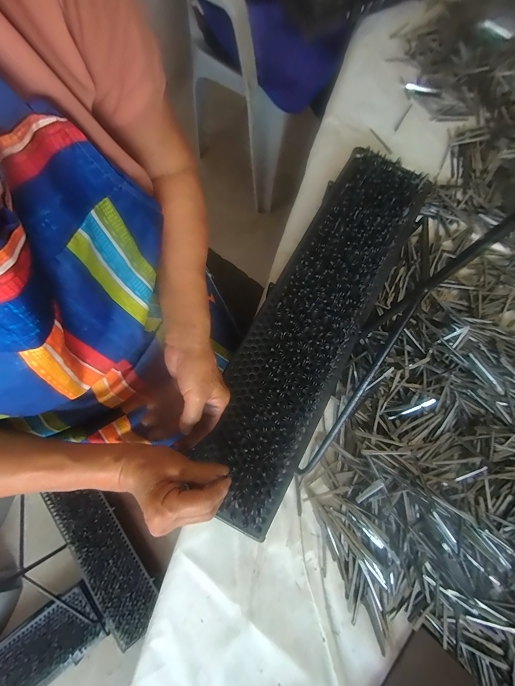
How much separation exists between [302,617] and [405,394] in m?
0.334

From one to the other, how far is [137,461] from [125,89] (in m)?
0.330

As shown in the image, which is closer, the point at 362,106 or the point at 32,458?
the point at 32,458

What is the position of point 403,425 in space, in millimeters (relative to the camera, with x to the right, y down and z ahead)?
(207, 118, 427)

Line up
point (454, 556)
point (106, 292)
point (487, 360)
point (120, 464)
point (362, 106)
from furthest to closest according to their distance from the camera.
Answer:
point (362, 106), point (487, 360), point (454, 556), point (120, 464), point (106, 292)

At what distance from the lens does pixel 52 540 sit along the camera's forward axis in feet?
2.954

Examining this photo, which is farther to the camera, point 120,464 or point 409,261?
point 409,261

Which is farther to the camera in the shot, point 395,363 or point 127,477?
point 395,363

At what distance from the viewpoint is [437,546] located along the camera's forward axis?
15.37 inches

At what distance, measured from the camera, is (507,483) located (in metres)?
0.418

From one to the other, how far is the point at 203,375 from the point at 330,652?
396 millimetres

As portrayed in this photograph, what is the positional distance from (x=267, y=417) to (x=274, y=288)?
181 millimetres

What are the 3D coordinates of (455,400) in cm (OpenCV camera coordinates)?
(29.5, 8.7, 45.0)

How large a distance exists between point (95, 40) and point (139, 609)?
3.557ft

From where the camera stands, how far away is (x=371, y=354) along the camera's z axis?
1.548 feet

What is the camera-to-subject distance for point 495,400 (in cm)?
44.1

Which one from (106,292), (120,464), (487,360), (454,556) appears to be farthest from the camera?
(487,360)

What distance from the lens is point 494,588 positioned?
0.395 metres

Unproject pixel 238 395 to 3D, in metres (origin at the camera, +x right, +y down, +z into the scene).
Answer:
(-0.025, 0.070, 0.401)

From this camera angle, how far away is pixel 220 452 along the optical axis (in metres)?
0.383

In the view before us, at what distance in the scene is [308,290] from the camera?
42.8 centimetres

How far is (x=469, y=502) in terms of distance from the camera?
0.408 metres

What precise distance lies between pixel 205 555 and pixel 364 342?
384 millimetres
